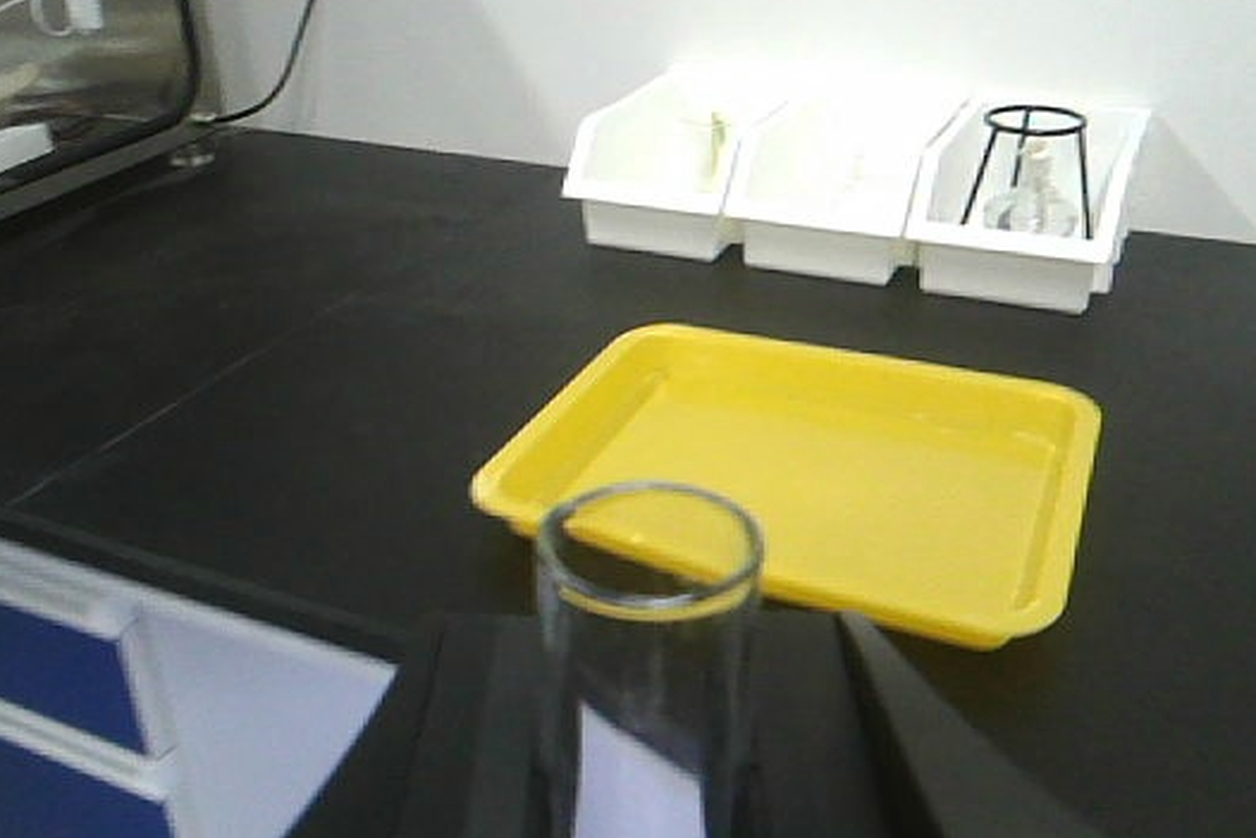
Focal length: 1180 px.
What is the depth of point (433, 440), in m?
0.812
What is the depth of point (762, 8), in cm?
118.8
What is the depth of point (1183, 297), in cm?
98.2
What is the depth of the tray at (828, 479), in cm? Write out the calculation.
True span ≈ 33.6 cm
Edges: (532, 421), (1078, 529)
Apparent span = √((1078 − 532)² + (529 − 421)²) = 557 px
Depth = focal length × true span / apparent span = 1180 × 33.6 / 557 = 71.2 cm
